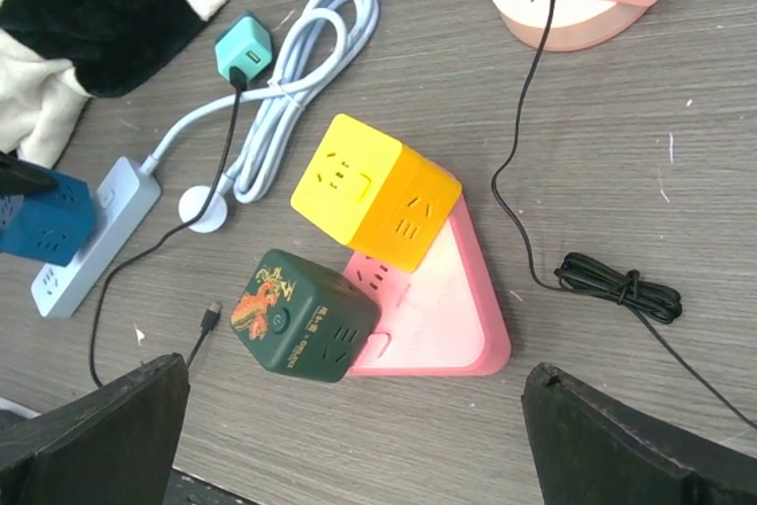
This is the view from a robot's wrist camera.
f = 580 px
Of the two objects the yellow cube adapter seen at (377, 194) and the white power strip seen at (127, 192), which is at the greater distance from the gripper's fingertips?

The white power strip

To close up the space between the gripper and the blue plug-in socket block seen at (42, 221), which way should the gripper move sideways?

Left

Would getting the yellow cube adapter seen at (377, 194) to the blue plug-in socket block seen at (42, 221) involve moving it closer to the camera or farther from the camera?

Farther

